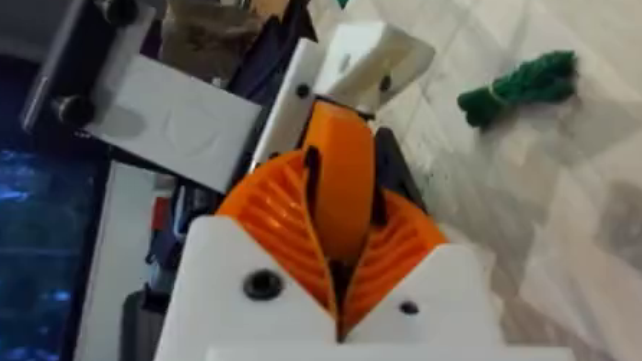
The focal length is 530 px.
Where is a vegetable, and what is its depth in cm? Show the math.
Pixel: (518, 87)
Edge pixels: (461, 110), (576, 69)
Size in pixels = √((576 - 461)² + (110 - 69)²) = 122 px
Real size ≈ 8.9 cm
Depth = focal length · real size / size in pixels = 530 · 8.9 / 122 = 38.7 cm
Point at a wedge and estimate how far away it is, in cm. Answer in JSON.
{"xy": [338, 192], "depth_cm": 17.6}
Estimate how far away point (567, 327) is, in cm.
31.5
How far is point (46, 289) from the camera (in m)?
3.41
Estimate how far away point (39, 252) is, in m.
3.47
